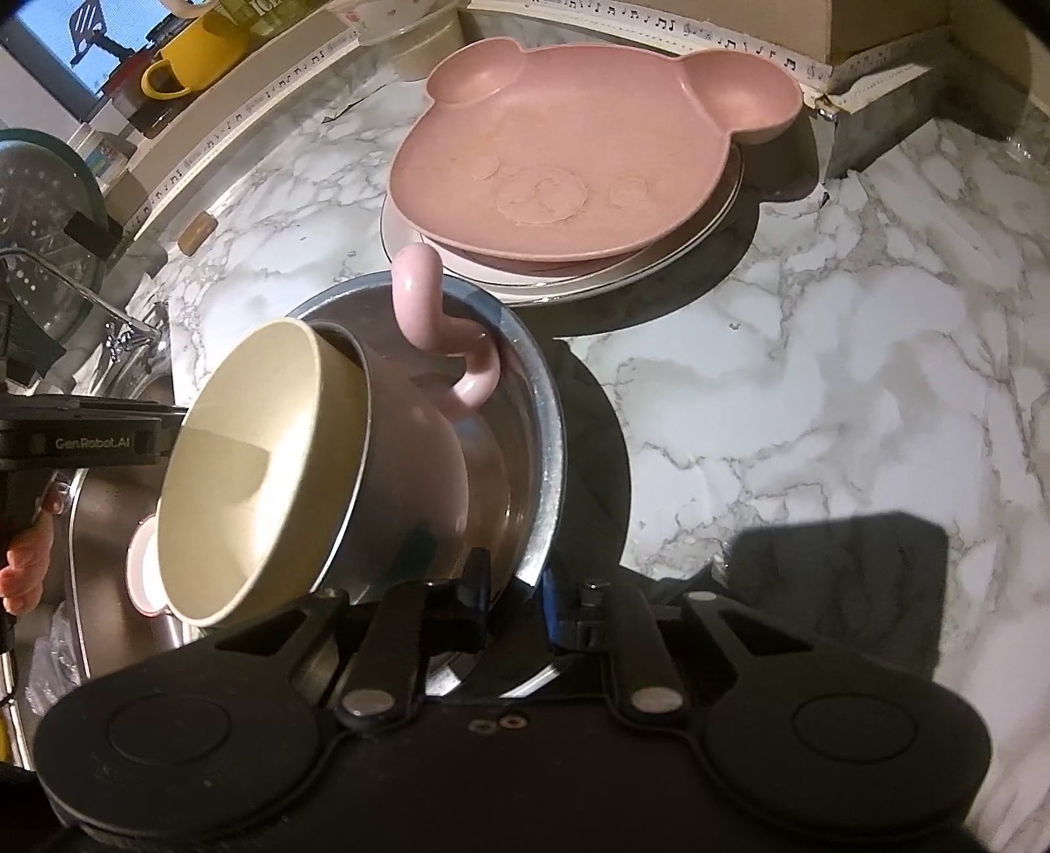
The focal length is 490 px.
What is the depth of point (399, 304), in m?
0.15
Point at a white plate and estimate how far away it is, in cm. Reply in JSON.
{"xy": [709, 222], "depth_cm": 18.7}
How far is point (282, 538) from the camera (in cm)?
10.6
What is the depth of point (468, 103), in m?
0.27
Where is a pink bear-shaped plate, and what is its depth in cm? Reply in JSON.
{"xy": [564, 157], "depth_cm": 24.4}
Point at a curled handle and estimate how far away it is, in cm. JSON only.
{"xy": [419, 301], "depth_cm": 14.8}
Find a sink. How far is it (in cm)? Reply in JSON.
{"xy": [98, 525], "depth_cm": 41.5}
